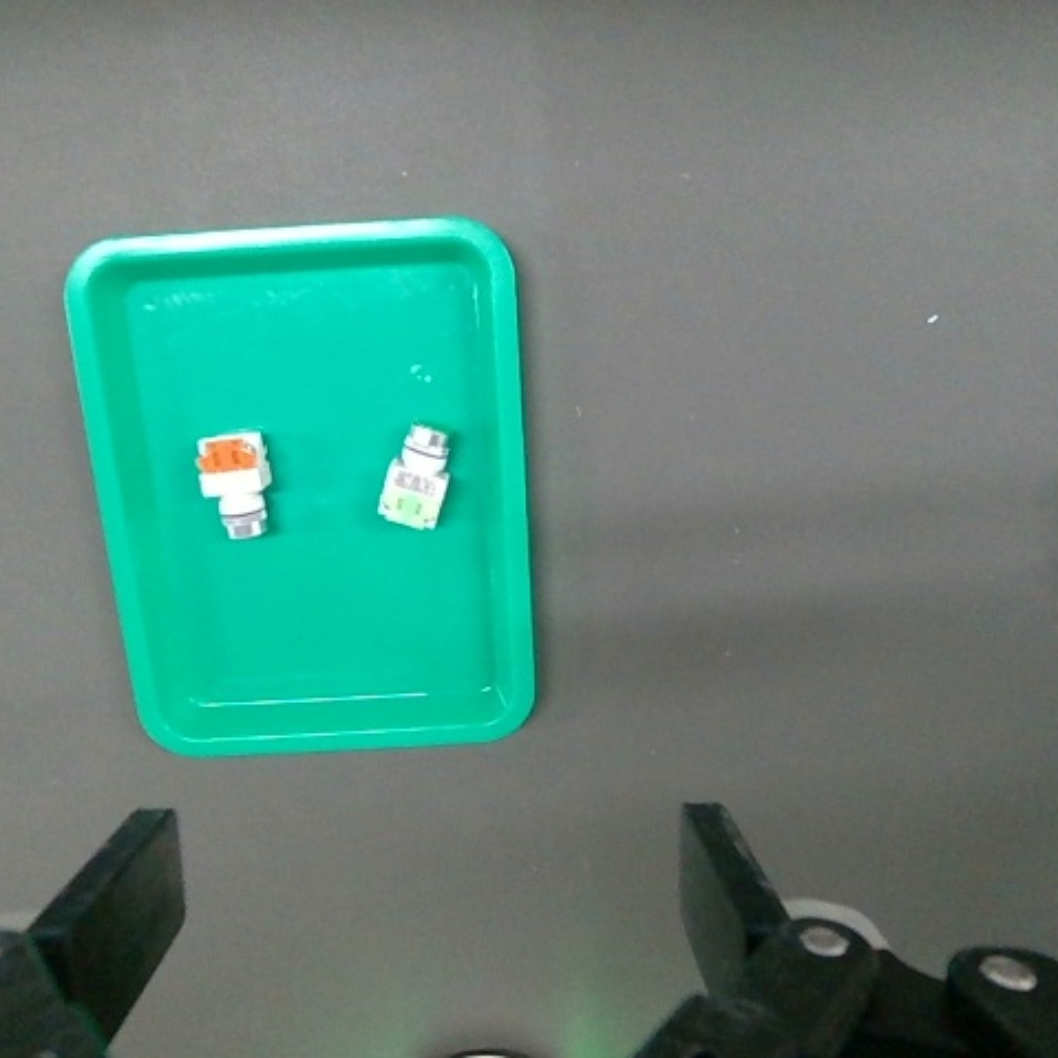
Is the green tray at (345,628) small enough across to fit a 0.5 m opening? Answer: Yes
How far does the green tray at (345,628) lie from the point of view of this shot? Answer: 0.580 m from the camera.
